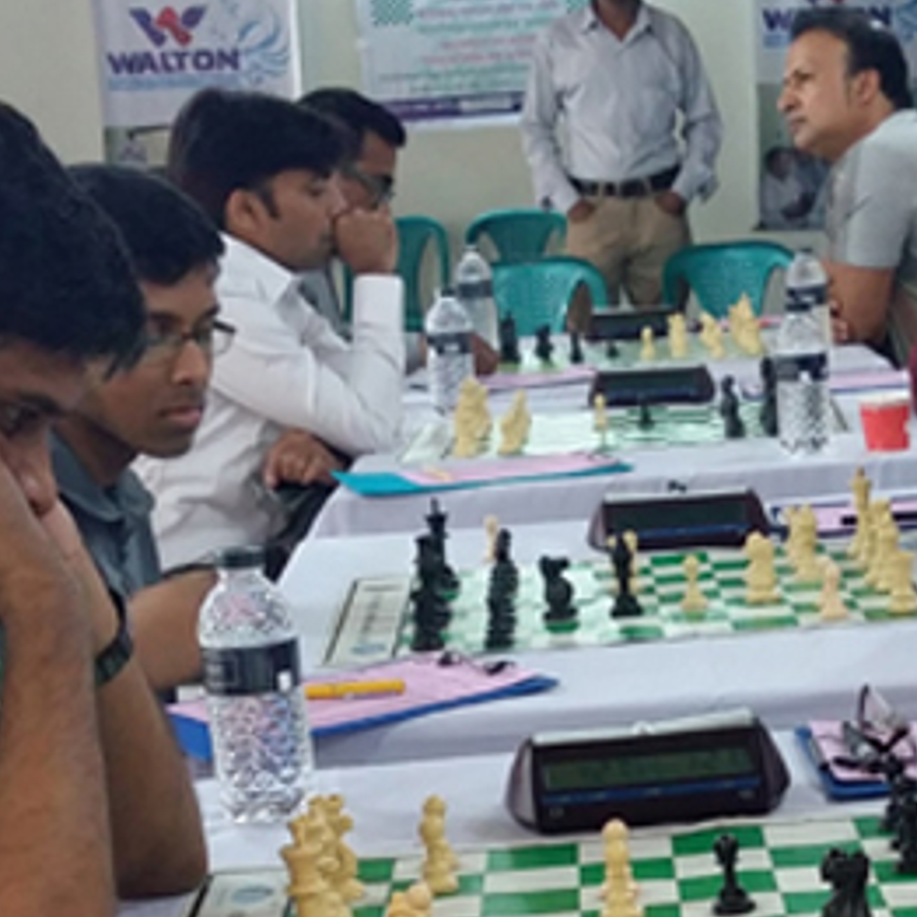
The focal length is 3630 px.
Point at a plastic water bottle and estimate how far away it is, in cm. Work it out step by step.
Location: (253, 694)
Opposite edges: (239, 551), (267, 820)
Span in pixels = sqrt((267 - 239)^2 + (820 - 551)^2) = 270 px
Real span: about 17.3 cm
Depth = focal length * real span / span in pixels = 3630 * 17.3 / 270 = 232.6 cm
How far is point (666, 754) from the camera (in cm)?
215.6
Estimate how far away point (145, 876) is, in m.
2.068
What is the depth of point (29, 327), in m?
1.794
